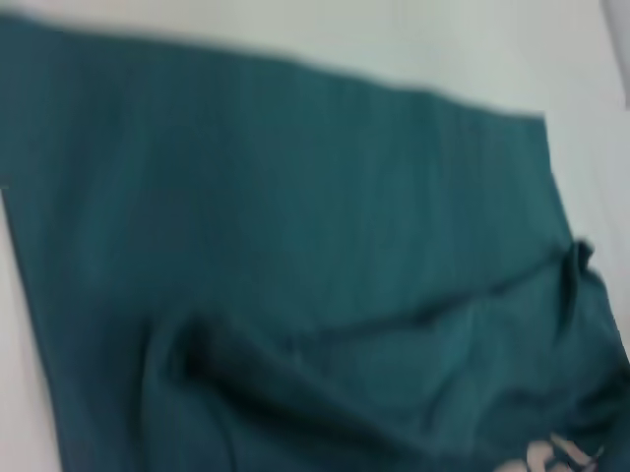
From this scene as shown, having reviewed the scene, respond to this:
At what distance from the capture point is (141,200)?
282mm

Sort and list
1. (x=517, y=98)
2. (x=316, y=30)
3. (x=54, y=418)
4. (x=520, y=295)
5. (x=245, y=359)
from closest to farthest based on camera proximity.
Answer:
(x=54, y=418), (x=245, y=359), (x=316, y=30), (x=520, y=295), (x=517, y=98)

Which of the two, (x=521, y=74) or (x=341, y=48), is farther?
(x=521, y=74)

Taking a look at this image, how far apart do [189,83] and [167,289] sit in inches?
4.56

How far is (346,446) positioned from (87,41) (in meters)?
0.245

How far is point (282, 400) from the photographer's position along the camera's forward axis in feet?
0.981

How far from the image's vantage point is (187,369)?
27.7cm

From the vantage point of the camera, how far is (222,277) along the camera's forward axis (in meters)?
0.301

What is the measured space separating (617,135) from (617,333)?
0.365 metres

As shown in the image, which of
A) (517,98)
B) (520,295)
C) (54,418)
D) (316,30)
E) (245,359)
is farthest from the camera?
(517,98)

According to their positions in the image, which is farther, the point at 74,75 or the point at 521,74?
the point at 521,74

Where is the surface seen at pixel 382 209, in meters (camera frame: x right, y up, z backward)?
(0.051, 0.020, -0.411)

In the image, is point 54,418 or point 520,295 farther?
point 520,295

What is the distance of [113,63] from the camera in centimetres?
29.4

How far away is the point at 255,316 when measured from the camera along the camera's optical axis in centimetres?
30.8

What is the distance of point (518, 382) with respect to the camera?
0.465m

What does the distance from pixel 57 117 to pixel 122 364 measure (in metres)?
0.112

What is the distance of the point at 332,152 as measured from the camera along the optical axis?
390mm

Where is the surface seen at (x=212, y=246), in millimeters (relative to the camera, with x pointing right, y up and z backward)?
(-49, -3, -302)

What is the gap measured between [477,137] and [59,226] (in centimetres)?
39.8

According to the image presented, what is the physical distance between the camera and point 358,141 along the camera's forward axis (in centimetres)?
41.6

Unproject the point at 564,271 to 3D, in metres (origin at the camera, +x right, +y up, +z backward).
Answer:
(0.245, -0.031, -0.579)

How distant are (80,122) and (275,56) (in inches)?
5.82
